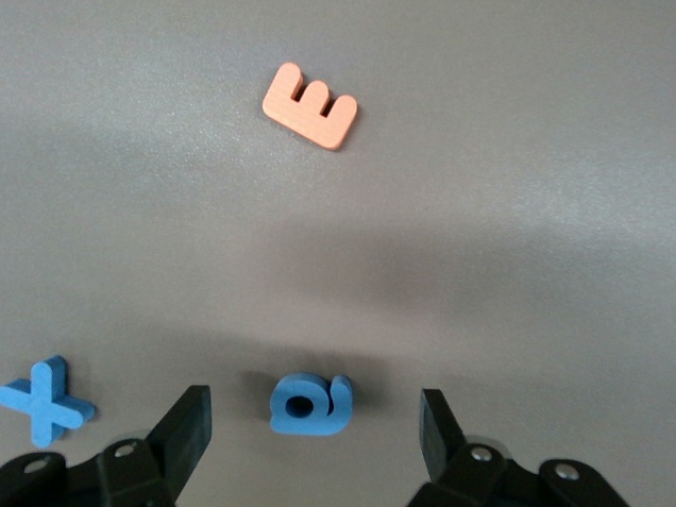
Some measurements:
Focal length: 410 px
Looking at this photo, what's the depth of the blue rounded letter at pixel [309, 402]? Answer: 0.171 m
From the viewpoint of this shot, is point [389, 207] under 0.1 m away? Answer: no
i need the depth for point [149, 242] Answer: 0.166 m
